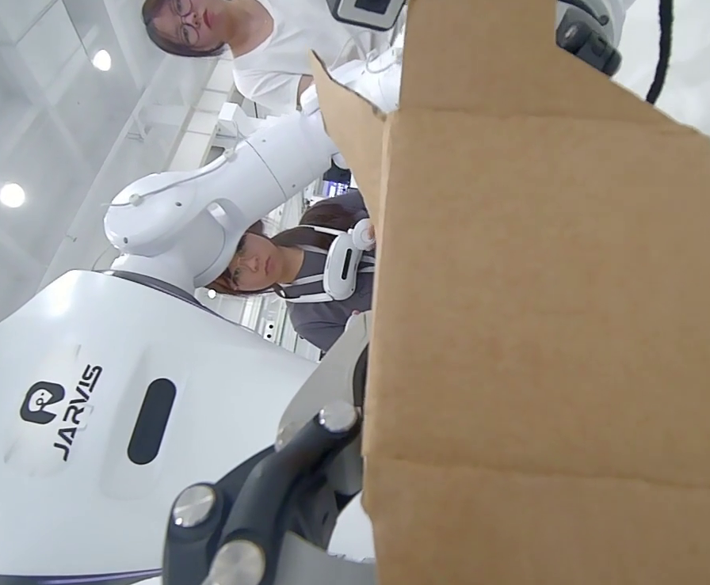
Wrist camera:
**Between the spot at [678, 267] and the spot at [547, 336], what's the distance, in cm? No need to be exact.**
3 cm

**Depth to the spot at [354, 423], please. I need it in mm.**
Roughly 80 mm from the viewpoint.

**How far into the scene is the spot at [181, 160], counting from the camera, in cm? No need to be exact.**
About 574 cm from the camera.

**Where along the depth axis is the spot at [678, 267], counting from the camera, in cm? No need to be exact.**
Depth: 6 cm.

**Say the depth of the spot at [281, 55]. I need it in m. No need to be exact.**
Its depth is about 1.03 m.

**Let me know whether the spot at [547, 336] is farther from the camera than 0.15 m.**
No

